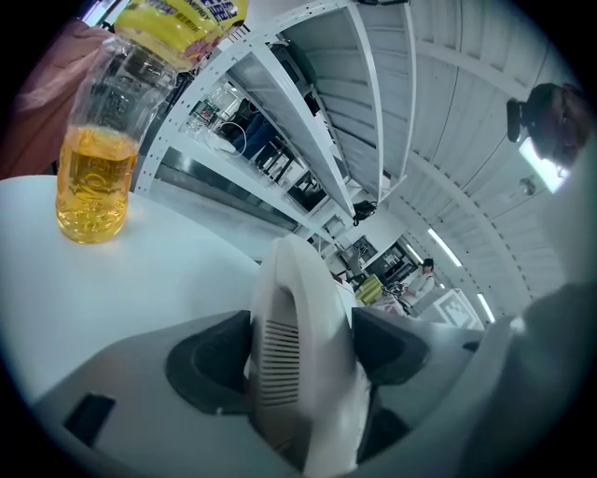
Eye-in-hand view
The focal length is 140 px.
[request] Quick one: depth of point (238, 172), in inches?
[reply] 20 inches
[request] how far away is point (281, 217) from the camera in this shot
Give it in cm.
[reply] 187 centimeters
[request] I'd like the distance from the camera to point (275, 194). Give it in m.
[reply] 0.80 meters
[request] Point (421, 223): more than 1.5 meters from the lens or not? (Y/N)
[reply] Y
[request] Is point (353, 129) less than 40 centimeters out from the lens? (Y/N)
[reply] N
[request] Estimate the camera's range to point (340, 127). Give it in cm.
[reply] 106 centimeters
